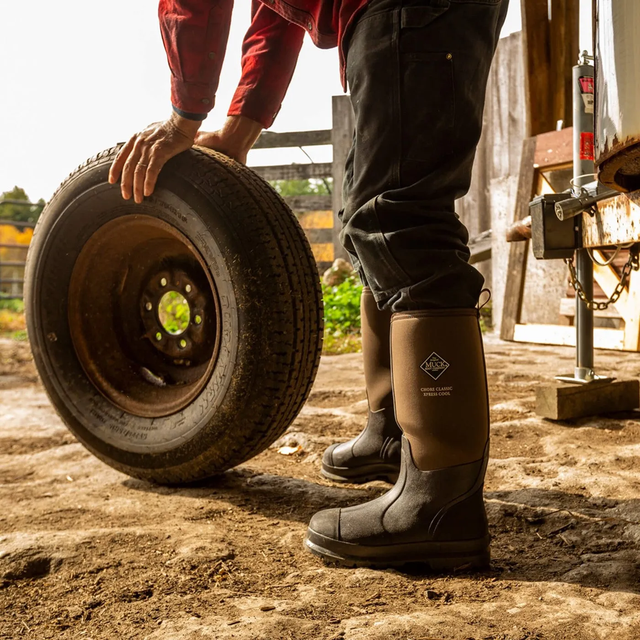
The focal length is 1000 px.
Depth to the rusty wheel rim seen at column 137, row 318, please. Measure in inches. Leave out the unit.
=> 83.5
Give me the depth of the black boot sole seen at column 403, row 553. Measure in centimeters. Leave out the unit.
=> 158.1
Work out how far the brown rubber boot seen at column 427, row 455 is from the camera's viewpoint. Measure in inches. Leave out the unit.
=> 62.7
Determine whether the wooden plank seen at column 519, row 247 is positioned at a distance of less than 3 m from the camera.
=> No
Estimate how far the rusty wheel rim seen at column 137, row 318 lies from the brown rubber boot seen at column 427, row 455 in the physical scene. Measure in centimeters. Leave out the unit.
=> 80.0
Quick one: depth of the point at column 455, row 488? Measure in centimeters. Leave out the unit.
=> 158.7
